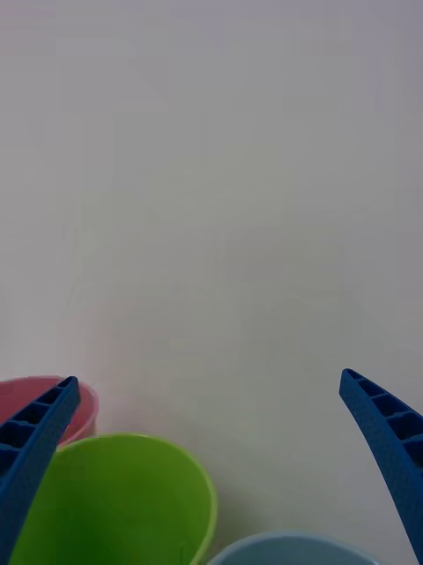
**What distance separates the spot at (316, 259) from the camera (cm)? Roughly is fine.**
36

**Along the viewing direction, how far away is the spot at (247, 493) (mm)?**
415

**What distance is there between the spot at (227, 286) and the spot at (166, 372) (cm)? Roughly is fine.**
15

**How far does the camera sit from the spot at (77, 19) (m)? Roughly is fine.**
0.47

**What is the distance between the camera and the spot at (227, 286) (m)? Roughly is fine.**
0.41

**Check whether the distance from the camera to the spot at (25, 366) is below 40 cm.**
no

